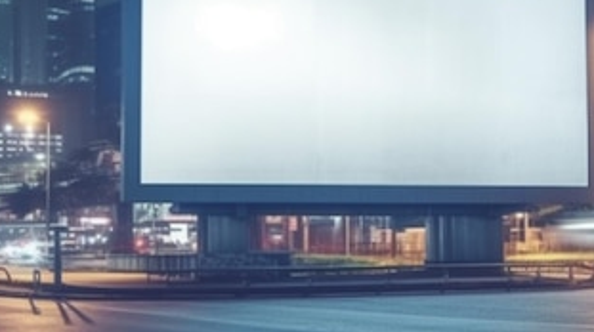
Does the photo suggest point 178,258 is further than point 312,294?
Yes

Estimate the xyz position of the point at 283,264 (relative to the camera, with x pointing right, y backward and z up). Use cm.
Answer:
(-59, -5745, -434)

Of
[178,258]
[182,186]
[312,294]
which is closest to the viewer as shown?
[312,294]

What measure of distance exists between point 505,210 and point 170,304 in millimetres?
23408

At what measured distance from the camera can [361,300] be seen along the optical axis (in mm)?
39698

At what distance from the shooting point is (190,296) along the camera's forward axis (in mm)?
42498

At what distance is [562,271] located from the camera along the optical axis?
59.0 metres

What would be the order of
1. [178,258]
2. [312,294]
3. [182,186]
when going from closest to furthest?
[312,294], [182,186], [178,258]

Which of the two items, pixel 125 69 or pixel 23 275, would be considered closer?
pixel 125 69

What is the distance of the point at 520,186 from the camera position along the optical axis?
183 feet

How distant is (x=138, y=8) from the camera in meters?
51.8

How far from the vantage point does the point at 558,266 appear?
53.8 metres

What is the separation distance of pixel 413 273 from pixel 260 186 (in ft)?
23.4

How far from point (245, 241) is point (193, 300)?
1368cm

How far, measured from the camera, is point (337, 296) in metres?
42.8

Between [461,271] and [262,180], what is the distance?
9.35 meters

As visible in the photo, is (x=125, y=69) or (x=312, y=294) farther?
(x=125, y=69)

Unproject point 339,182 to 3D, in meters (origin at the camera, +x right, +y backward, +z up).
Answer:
(1.76, -53.94, -0.67)

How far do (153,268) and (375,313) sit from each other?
34931 millimetres

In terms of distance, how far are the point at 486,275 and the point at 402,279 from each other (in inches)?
281

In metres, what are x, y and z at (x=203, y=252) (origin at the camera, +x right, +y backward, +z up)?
(-3.95, -55.00, -3.67)

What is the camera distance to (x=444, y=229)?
57020 mm

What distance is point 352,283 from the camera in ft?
150
